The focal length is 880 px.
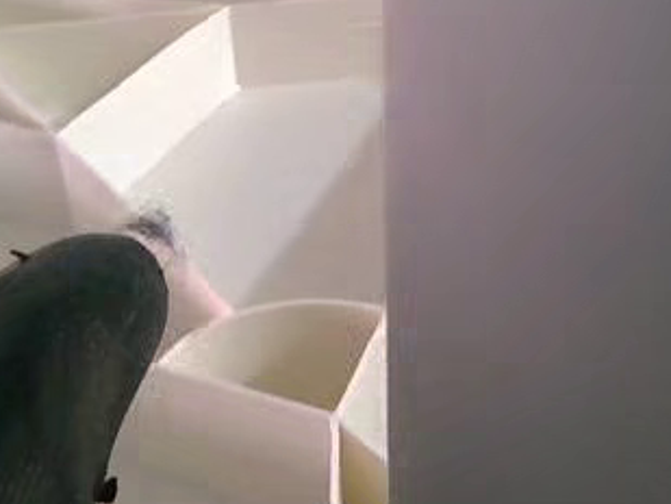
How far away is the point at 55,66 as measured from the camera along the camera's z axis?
0.941 feet

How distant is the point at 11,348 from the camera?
7.3 centimetres

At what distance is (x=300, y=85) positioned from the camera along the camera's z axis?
293 millimetres

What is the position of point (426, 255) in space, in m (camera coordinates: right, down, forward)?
(0.006, 0.000, 0.056)

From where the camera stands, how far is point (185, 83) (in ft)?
0.895

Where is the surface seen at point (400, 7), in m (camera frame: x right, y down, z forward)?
(0.004, -0.014, 0.051)

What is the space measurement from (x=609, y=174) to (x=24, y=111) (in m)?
0.245

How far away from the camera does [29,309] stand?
7.7 centimetres

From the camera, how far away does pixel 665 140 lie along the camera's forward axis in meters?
0.044

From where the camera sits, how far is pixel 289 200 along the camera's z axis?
0.759ft

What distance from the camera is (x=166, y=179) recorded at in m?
0.240

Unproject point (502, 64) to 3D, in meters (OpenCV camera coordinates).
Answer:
(0.009, -0.010, 0.046)

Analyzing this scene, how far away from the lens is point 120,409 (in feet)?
0.288
